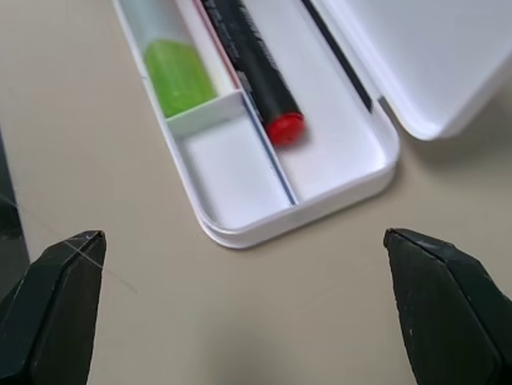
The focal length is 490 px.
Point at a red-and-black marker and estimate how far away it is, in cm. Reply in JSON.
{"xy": [236, 31], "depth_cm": 22.2}
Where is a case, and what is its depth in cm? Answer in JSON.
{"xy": [402, 22], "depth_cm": 18.7}
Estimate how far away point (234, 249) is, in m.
0.201
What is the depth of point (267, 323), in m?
0.188
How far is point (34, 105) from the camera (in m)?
0.243
